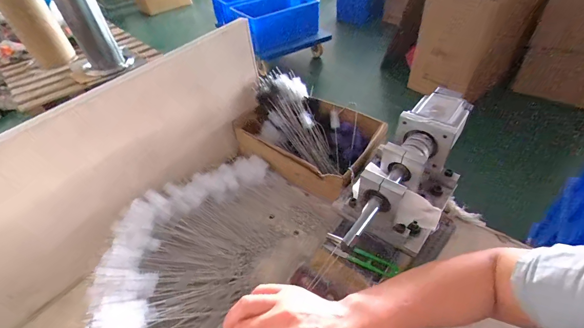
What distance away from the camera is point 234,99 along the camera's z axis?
25.78 inches

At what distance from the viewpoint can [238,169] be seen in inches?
23.87

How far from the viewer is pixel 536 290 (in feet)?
0.884

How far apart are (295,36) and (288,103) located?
2.220 metres

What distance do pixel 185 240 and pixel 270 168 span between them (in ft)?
0.750

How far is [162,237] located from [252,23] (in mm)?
2416

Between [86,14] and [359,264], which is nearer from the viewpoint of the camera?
[359,264]

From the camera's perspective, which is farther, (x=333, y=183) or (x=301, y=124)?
(x=301, y=124)

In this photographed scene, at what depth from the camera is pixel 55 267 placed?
1.557ft

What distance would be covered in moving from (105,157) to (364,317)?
1.483 ft

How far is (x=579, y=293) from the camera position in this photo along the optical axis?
239mm

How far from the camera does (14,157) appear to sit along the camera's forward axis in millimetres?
386

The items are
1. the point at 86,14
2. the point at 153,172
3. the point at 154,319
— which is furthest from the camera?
the point at 86,14

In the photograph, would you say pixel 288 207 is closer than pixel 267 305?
No

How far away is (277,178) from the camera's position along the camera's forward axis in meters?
0.616

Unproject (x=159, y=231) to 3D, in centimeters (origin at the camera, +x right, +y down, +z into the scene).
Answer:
(-21.6, 11.0, 48.7)

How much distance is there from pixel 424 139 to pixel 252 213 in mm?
331

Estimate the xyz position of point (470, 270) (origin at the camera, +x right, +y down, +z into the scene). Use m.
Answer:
(0.195, 0.116, 0.325)

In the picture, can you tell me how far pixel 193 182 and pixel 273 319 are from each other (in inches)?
14.99

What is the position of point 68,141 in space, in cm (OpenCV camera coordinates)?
(-32.6, -3.3, 43.5)

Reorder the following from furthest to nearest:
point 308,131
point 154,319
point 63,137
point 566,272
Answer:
point 308,131 → point 63,137 → point 154,319 → point 566,272

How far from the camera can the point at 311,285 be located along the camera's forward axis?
1.385ft

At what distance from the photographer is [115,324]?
36.1 cm
